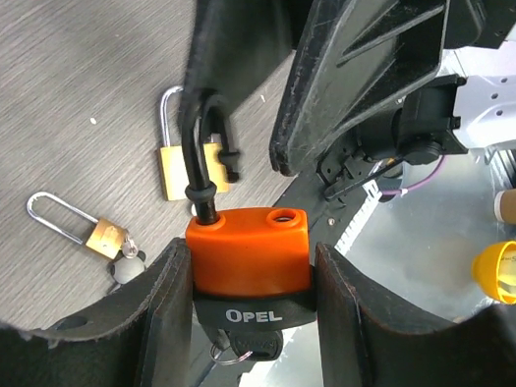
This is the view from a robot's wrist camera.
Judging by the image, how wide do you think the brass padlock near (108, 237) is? About 2.6cm.
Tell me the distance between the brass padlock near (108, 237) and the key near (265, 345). About 22.9cm.
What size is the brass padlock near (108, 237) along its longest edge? About 8.1cm.
